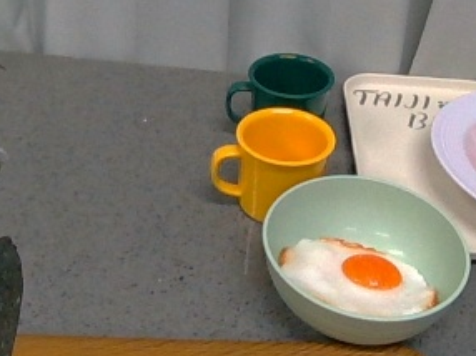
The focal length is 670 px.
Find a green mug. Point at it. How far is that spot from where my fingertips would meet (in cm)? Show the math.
Where the fingertips would meet: pixel (299, 261), depth: about 10.2 cm
Green mug: pixel (297, 74), depth: about 61.4 cm
Forward = object depth - fingertip depth = 61.4 - 10.2 = 51.2 cm
Right of the fingertips: about 5.0 cm
Down from the fingertips: about -8.0 cm
Distance = sqrt(forward^2 + right^2 + down^2) = sqrt(51.2^2 + 5.0^2 + (-8.0)^2) = 52.1 cm
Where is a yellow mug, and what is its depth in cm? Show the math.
Pixel: (283, 148)
Edges: (238, 196), (310, 115)
Apparent span = sqrt((310 - 238)^2 + (196 - 115)^2) = 108 px
True span: about 8.6 cm
Depth = focal length * true span / apparent span = 670 * 8.6 / 108 = 53.4 cm
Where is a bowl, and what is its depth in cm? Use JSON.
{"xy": [375, 213], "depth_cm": 48.1}
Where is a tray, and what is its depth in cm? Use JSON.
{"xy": [393, 110], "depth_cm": 67.2}
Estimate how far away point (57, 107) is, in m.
0.66
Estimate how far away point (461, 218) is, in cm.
54.1
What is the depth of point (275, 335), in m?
0.43
